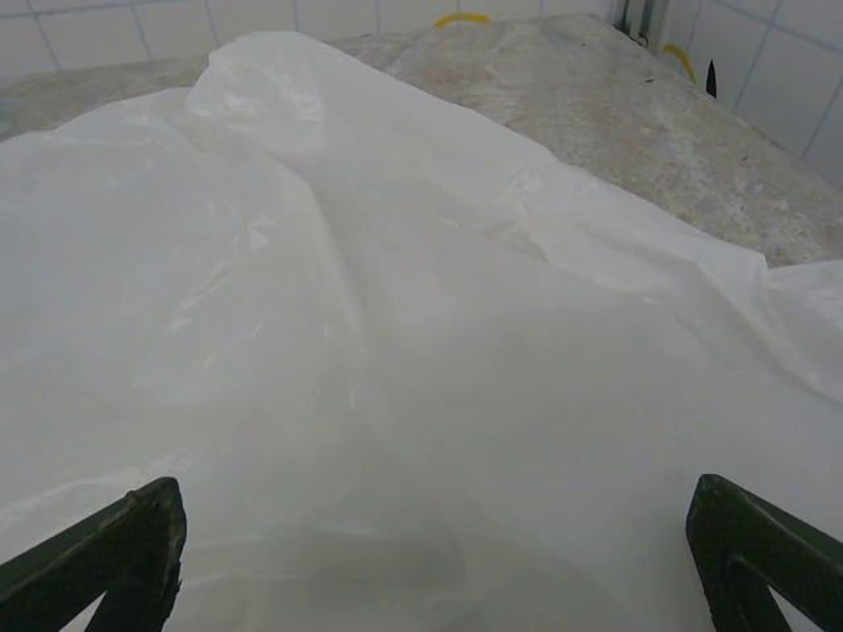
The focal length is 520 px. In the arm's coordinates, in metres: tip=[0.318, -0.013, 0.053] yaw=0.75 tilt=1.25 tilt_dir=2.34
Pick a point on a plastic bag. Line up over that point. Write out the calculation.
Plastic bag: pixel (437, 375)
Where the gripper would land: (448, 599)
Error right in the image ≈ -0.002 m
Error up in the image ≈ 0.076 m
Image right, in the arm's axes = (cos(yaw), sin(yaw)) = (cos(0.75), sin(0.75)) = (0.732, 0.682)
Image up, in the arm's axes = (-sin(yaw), cos(yaw)) = (-0.682, 0.732)
Move = error right × image right + error up × image up = -0.002 × (0.732, 0.682) + 0.076 × (-0.682, 0.732) = (-0.053, 0.054) m
Target = tip + move = (0.318, -0.013) + (-0.053, 0.054) = (0.265, 0.041) m
Length of the move = √((-0.053)² + 0.054²) = 0.076 m
Already lined up (within 0.02 m)? 0.076 ≥ 0.02, so no
